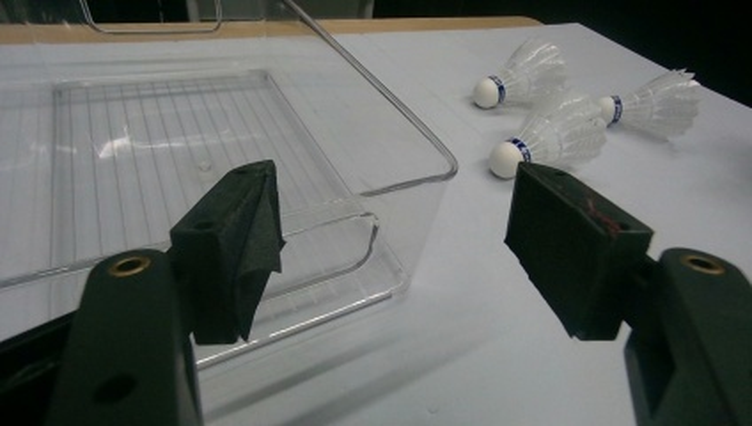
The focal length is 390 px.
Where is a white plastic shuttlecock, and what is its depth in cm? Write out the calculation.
Position in the image: (531, 77)
Opposite edges: (473, 96), (561, 57)
Size in pixels = sqrt((561 - 473)**2 + (96 - 57)**2) = 96 px
True size ~ 8.5 cm
Distance = focal length * true size / size in pixels = 390 * 8.5 / 96 = 34.5 cm
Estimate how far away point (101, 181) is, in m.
0.21
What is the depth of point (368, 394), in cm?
15.2
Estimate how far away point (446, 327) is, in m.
0.18
